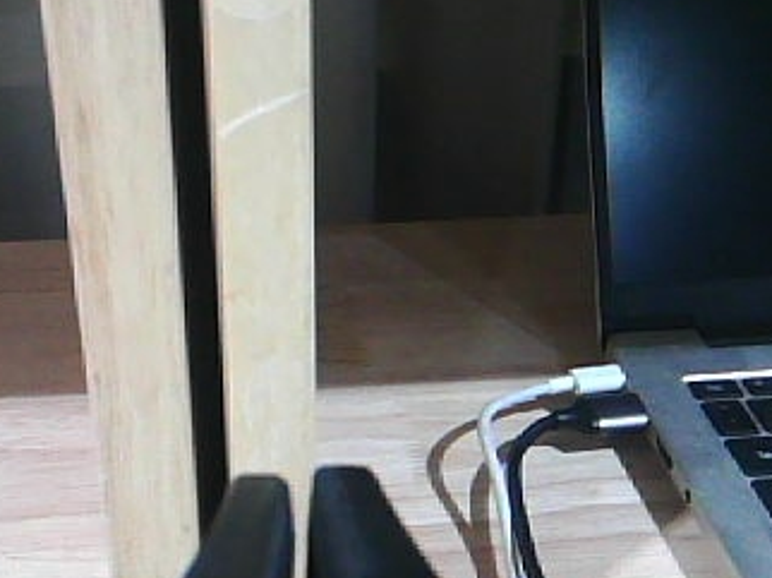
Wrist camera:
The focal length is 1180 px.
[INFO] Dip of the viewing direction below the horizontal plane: 29°
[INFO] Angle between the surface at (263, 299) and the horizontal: 84°
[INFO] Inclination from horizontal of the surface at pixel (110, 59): 73°
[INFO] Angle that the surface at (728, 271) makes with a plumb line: 25°
